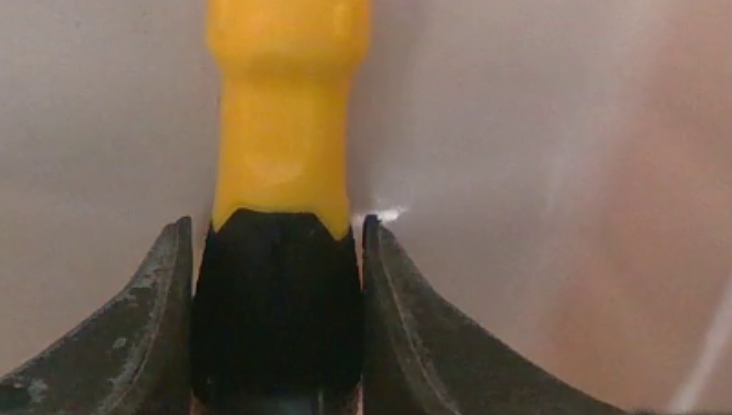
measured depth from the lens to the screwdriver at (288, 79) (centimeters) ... 13
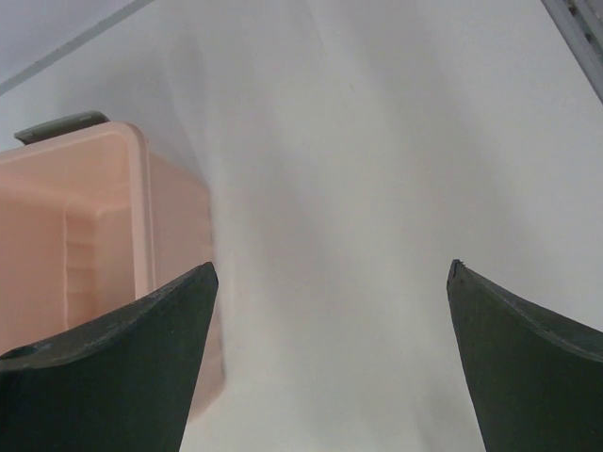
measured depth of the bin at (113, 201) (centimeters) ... 52
